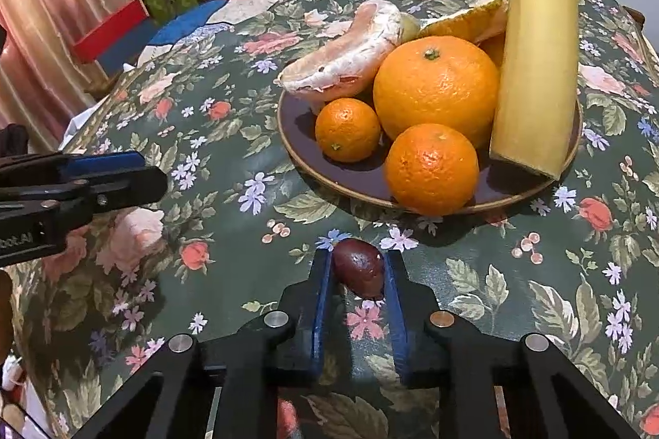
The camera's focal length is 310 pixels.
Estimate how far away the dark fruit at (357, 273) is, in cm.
12.7
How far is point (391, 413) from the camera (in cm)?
9.1
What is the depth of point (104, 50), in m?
0.711
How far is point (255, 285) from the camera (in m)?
0.132
